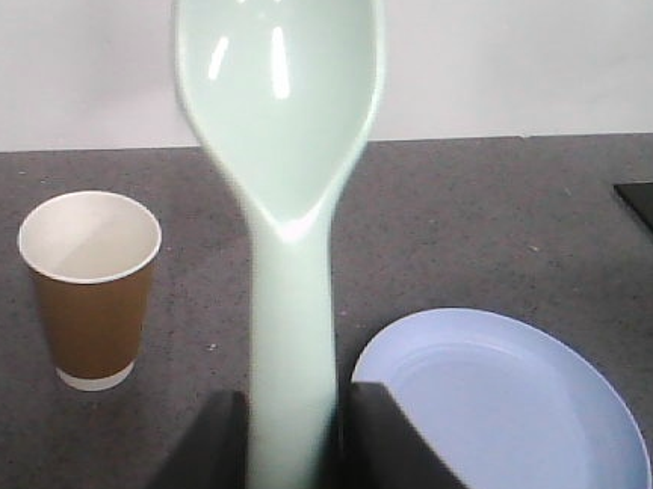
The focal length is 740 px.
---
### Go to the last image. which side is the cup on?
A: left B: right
A

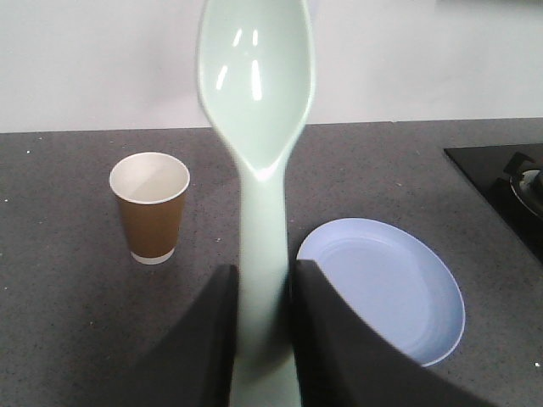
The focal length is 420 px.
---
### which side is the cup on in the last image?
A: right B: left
B

